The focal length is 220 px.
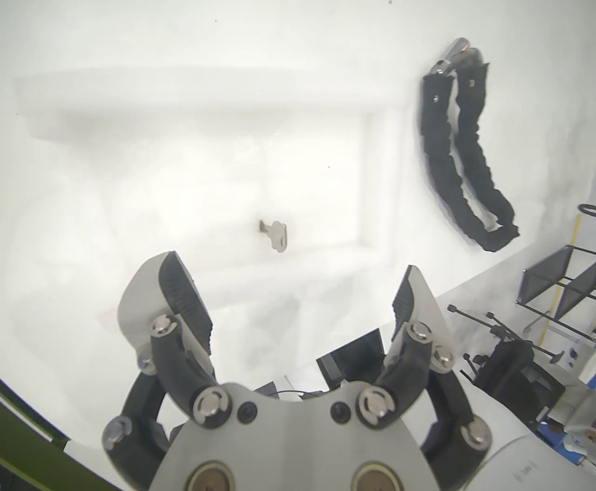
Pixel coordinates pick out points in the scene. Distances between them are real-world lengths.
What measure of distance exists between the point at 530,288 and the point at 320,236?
2.51m

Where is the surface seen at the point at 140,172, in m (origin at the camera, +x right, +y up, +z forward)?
(-0.111, 0.060, 0.156)

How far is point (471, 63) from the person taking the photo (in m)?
0.19

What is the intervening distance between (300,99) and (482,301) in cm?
213.9

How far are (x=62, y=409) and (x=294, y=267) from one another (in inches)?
11.21

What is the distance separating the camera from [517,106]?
267 mm

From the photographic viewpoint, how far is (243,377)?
0.878 ft

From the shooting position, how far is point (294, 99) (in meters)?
0.17

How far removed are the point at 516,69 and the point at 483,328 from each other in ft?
7.27

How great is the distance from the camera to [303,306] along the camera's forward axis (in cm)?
26.2

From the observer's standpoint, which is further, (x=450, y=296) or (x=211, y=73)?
(x=450, y=296)

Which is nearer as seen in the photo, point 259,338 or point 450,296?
point 259,338

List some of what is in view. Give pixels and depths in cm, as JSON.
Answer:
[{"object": "key", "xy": [274, 234], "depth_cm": 19.3}, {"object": "shallow white tray", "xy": [373, 177], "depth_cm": 20.7}]

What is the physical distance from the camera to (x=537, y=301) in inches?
75.58

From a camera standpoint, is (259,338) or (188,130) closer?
(188,130)

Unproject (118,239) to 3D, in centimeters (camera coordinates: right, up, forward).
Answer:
(-13.4, 1.3, 16.4)

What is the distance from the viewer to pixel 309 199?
203 millimetres

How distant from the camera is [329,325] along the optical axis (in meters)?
0.29
